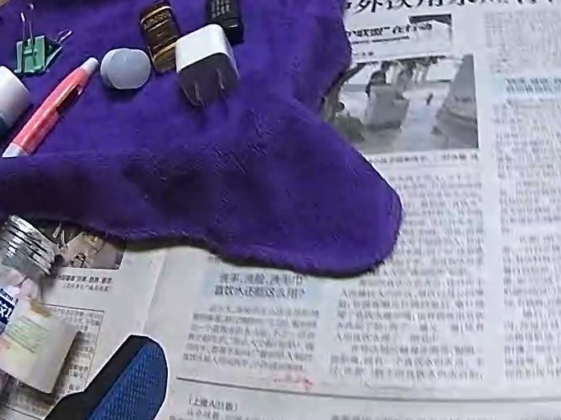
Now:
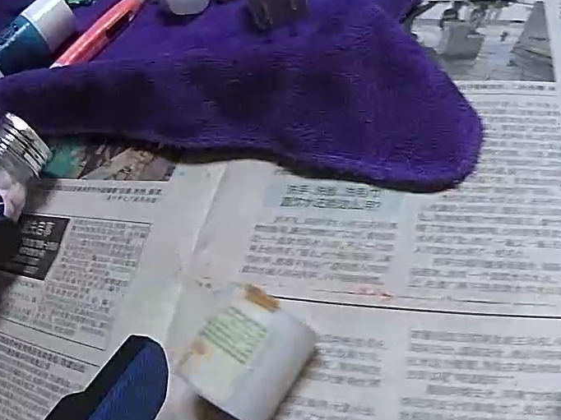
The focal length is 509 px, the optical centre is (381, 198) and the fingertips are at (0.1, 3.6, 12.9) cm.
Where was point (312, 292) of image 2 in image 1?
[243, 379]
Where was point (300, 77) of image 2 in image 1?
[221, 172]
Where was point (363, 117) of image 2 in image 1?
[282, 209]
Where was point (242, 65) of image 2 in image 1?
[168, 163]
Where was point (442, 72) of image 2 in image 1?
[360, 154]
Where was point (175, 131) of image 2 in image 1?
[117, 223]
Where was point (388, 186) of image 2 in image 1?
[310, 273]
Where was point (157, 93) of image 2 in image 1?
[98, 188]
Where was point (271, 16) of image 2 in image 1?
[202, 95]
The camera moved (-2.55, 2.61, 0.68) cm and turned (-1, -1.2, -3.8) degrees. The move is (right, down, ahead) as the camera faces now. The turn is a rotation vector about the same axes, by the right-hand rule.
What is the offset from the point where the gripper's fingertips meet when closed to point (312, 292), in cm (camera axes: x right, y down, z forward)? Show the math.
Match in image 1: (243, 379)
Lens distortion: too large to triangulate
Depth ≈ 15.4 cm
Right of the camera = (x - centre x) * depth / focal length = (312 - 381) * 15.4 / 509 = -2.1 cm
Down from the camera = (y - centre y) * depth / focal length = (292 - 198) * 15.4 / 509 = 2.8 cm
Offset = (right, down, depth) - fingertips = (-2.1, 2.8, 15.4) - (0.1, 3.6, 12.9) = (-2.2, -0.8, 2.5) cm
Between the fingers? no
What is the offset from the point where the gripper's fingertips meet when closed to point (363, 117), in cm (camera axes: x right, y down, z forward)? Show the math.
Match in image 1: (282, 209)
Lens distortion: small
Without the rotation = (282, 209) rotated by (1, 1.2, 3.8) degrees = (293, 194)
Shift in y = 194 - 117 = 77 px
Pixels from centre = 194 - 198 = -4 px
Depth = (focal length * move down - pixels from centre * move ahead) / shift = (509 * 2.61 - (-4) * 0.68) / 77 = (1328.49 - (-2.72)) / 77 = 1331.21 / 77 = 17.3 cm
Right of the camera = (x - centre x) * depth / focal length = (363 - 381) * 17.3 / 509 = -0.6 cm
Down from the camera = (y - centre y) * depth / focal length = (117 - 198) * 17.3 / 509 = -2.8 cm
Offset = (right, down, depth) - fingertips = (-0.6, -2.8, 17.3) - (0.1, 3.6, 12.9) = (-0.7, -6.4, 4.4) cm
Between the fingers? no
